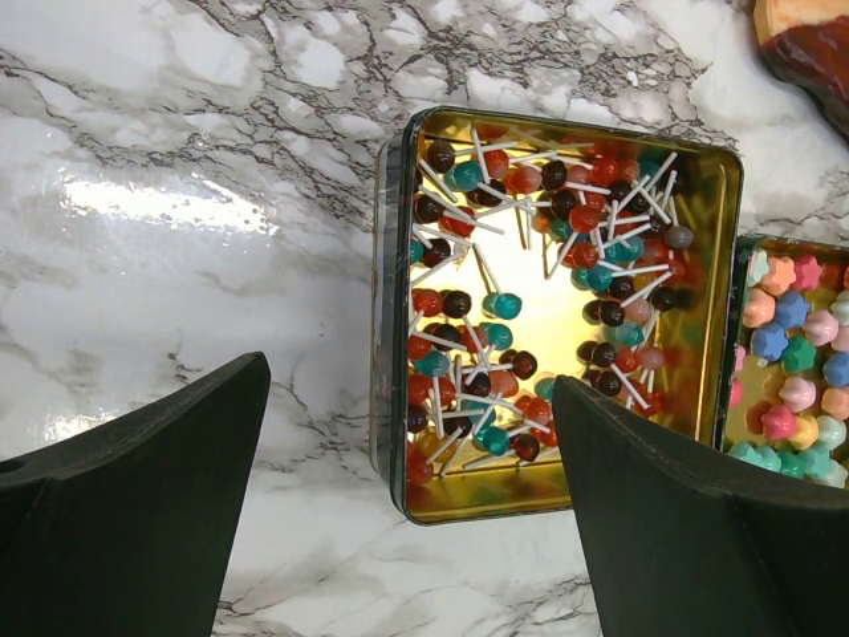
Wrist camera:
Input: What's the remaining forward stroke to the gold tin at pixel <549, 328>?
Output: ~99 mm.
Input: Looking at the image, is the gold tin at pixel <549, 328> situated on the gripper's left or right?
Output: Right.
